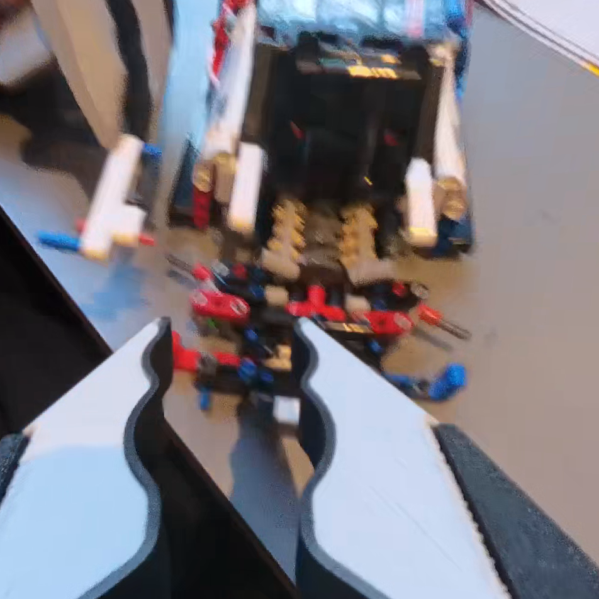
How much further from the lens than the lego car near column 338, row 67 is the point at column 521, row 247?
8.4 centimeters

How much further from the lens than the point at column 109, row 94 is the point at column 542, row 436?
2.9 centimeters

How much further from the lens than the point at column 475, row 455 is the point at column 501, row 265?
16.9 centimeters

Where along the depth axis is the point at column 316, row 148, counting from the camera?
19.9 centimeters

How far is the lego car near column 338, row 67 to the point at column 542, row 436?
16.2 centimeters

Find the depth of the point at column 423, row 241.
19.7 centimeters

